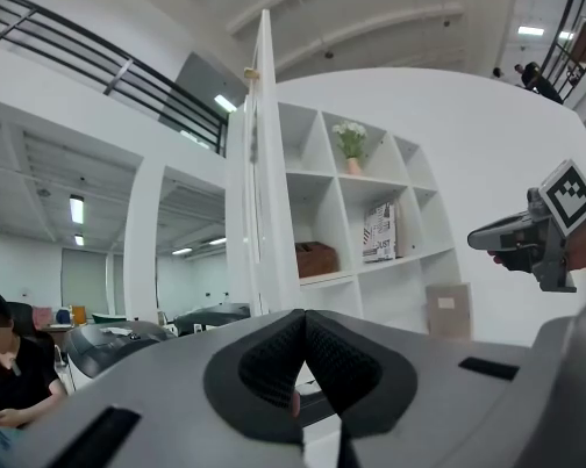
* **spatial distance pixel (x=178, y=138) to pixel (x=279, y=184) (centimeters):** 211.0
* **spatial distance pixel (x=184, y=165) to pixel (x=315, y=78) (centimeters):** 180.1
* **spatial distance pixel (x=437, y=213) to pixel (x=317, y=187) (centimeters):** 72.8
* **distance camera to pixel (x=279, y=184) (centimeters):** 14.6
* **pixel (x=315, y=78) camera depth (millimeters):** 1629
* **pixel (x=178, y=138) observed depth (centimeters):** 156.4
